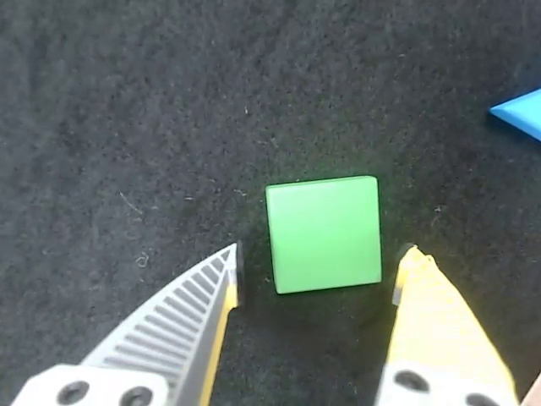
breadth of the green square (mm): 38
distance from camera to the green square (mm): 130
